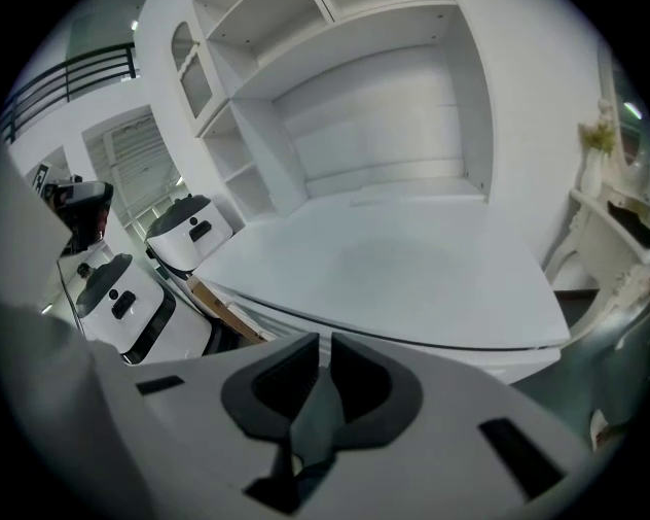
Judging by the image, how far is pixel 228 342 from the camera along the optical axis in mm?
1083

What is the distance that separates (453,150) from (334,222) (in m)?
0.510

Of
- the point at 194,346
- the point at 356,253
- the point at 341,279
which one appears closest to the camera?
the point at 341,279

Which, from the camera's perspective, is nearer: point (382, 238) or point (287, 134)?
point (382, 238)

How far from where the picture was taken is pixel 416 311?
0.175 meters

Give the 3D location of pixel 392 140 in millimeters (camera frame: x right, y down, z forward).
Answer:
(248, -438, 459)

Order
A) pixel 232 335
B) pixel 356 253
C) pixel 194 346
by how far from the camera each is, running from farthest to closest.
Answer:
pixel 232 335 > pixel 194 346 > pixel 356 253

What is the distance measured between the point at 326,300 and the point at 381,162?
57.5 centimetres

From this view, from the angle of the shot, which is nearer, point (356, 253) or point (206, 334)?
point (356, 253)

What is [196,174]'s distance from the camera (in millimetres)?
1009

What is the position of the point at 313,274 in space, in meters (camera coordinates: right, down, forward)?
(-0.023, 0.028, 0.295)

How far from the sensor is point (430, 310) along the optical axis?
169 mm

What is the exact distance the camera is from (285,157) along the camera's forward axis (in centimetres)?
59.4

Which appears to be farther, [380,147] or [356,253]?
[380,147]

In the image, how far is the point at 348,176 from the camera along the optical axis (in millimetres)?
615

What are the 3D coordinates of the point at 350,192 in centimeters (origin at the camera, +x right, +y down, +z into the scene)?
(10.9, -29.3, 63.3)

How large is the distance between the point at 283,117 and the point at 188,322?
1.353m

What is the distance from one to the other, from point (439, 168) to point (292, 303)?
64.9cm

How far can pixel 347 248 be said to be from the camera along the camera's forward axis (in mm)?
326

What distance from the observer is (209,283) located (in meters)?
0.476

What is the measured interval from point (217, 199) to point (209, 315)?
3.261ft

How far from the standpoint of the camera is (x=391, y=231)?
0.321m

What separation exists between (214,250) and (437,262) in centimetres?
118.4
